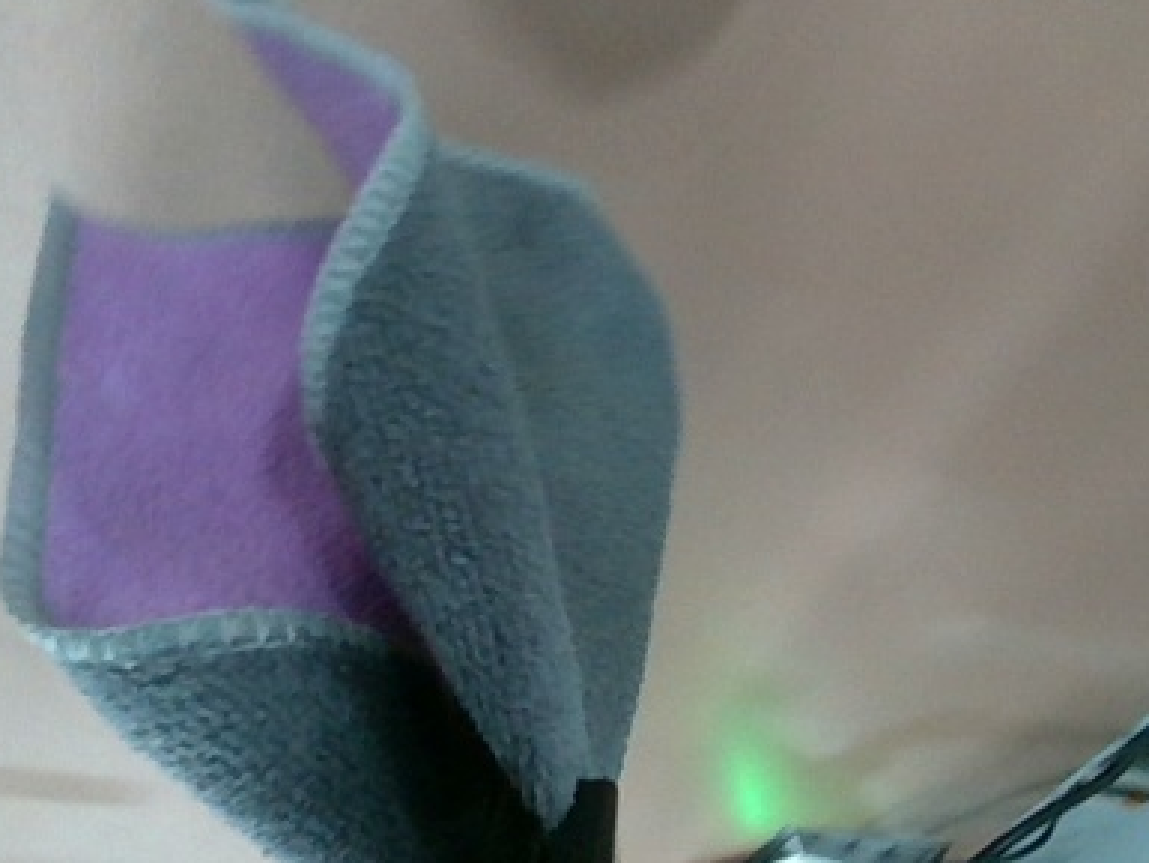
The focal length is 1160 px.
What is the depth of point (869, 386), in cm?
54.8
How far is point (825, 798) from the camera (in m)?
0.816
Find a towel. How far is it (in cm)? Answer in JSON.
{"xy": [344, 470], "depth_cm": 13.9}
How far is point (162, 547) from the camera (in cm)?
14.5
